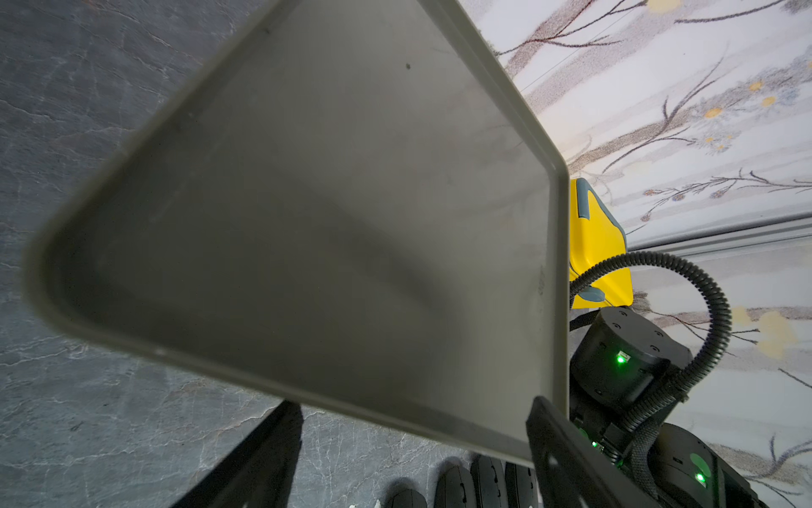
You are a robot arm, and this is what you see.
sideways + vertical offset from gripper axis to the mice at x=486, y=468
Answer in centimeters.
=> 10.0cm to the right, 33.1cm down
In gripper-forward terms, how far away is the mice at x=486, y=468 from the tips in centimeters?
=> 15.6cm
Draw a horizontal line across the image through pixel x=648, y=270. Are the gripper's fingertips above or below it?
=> below
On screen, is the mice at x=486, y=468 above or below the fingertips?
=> below
